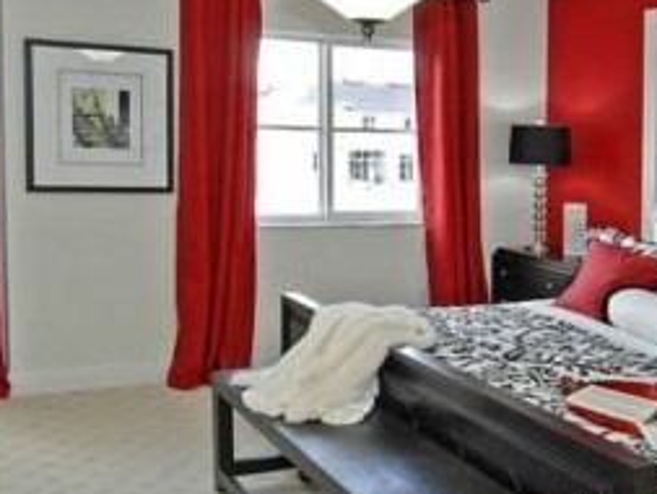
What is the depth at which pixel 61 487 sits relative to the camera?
383 centimetres

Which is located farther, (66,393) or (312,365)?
(66,393)

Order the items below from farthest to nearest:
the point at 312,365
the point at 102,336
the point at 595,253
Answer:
the point at 102,336
the point at 595,253
the point at 312,365

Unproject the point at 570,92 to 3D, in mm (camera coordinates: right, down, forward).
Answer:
(1449, -923, 6336)

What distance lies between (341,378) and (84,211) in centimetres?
252

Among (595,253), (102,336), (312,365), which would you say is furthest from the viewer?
(102,336)

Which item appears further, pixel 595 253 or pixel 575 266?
pixel 575 266

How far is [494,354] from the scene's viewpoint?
363 cm

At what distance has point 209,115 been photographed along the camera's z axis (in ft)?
18.3

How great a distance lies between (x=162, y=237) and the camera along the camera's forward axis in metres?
5.60

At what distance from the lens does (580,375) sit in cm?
336

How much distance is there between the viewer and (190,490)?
384 centimetres

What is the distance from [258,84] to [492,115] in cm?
154

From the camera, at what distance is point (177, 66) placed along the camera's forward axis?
18.2 feet

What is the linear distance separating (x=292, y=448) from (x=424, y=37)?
142 inches

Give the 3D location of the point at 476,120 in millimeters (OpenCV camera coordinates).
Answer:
(877, -745, 6230)

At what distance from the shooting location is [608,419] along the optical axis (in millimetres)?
2783

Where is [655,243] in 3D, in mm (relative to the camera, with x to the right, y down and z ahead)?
(1497, -13, 4795)

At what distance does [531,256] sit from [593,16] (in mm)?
1441

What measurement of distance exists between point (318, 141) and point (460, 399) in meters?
3.35

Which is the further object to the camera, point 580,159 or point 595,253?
point 580,159

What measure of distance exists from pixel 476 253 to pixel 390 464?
11.8 ft

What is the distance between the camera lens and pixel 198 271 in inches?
219
